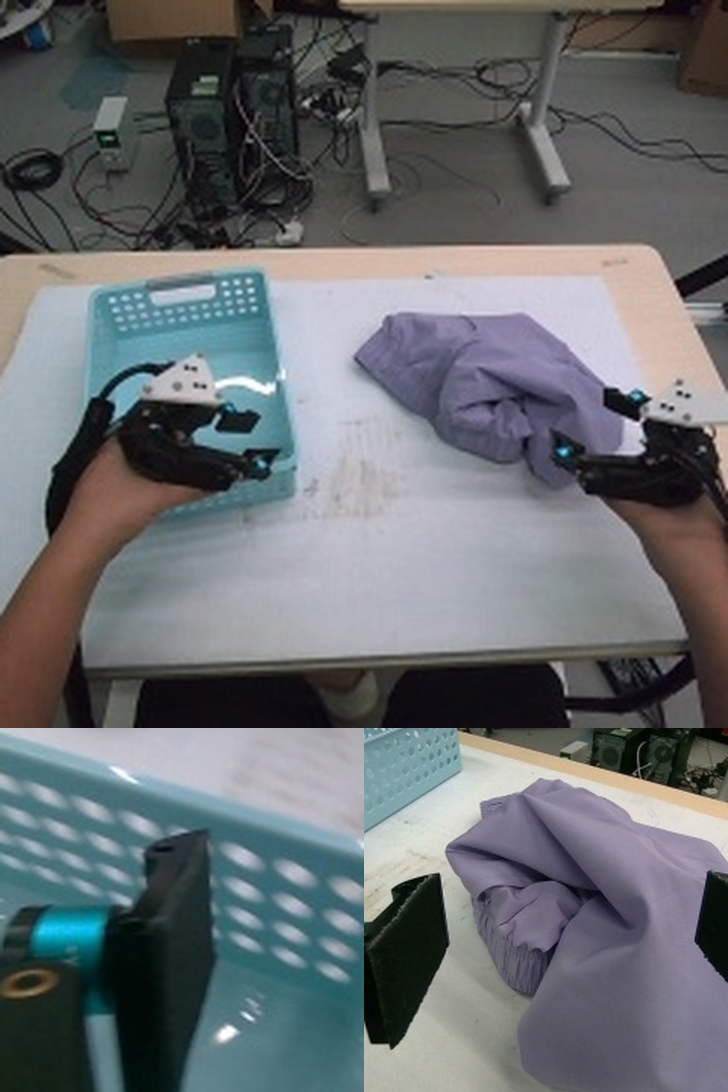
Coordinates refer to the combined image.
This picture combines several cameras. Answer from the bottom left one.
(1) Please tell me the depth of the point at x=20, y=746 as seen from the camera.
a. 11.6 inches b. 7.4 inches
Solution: b
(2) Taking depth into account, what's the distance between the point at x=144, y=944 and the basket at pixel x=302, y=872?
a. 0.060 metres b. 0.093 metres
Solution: b
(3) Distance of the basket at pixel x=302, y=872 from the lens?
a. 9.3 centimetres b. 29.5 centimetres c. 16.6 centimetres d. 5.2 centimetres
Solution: c
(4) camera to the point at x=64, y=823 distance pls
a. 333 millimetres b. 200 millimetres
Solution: b
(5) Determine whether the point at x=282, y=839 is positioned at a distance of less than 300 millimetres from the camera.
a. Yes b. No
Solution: a
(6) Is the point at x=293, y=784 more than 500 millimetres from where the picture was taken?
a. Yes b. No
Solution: b
